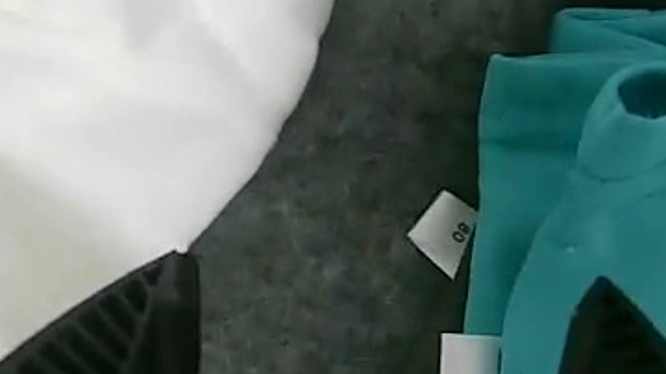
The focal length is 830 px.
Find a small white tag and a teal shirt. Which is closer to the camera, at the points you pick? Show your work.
Small white tag: at (443, 232), depth ≈ 19.1 cm
Teal shirt: at (655, 150), depth ≈ 14.2 cm
Depths: 14.2 < 19.1
Closer to the camera: teal shirt
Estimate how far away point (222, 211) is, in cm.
18.5
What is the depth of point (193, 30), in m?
0.176
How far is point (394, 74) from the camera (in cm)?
18.3
